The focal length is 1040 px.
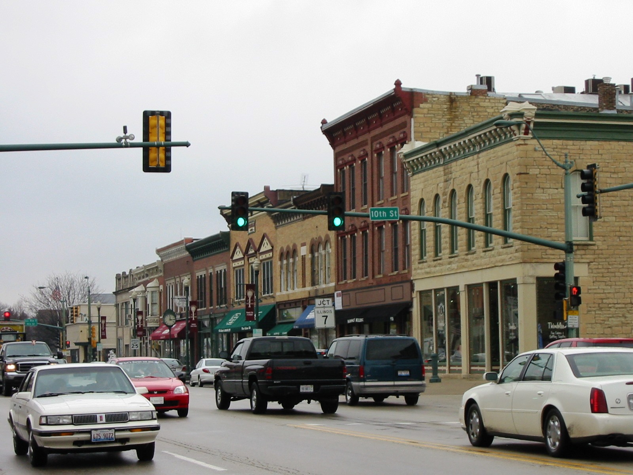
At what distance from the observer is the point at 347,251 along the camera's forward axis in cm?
5175

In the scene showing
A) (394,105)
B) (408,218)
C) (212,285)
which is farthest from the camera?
(212,285)

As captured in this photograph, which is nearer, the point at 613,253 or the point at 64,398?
the point at 64,398

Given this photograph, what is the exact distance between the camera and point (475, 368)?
39.7 m

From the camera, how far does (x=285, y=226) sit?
194ft

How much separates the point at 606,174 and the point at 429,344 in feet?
35.8

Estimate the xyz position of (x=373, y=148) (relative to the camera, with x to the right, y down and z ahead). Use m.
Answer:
(2.63, -4.13, 48.34)

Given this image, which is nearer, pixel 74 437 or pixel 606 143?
pixel 74 437

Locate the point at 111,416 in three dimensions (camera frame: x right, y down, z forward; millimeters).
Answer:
(-2747, 2397, 14016)

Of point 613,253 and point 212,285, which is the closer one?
point 613,253

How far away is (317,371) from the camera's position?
24406mm

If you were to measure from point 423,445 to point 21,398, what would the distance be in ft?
20.4

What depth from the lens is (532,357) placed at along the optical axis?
49.8 feet

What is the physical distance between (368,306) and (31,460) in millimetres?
34555

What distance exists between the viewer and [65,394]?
1501cm

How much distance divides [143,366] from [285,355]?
353 cm

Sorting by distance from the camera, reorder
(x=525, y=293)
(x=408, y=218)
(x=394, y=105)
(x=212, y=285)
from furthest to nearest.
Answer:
(x=212, y=285), (x=394, y=105), (x=525, y=293), (x=408, y=218)

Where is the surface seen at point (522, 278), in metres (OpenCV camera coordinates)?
(7.11, 1.42, 36.00)

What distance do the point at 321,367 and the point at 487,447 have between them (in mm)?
8608

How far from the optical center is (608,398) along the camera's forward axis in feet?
43.7

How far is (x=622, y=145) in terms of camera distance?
3753 cm

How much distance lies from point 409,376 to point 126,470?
14994 millimetres

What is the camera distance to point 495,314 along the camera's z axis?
1511 inches
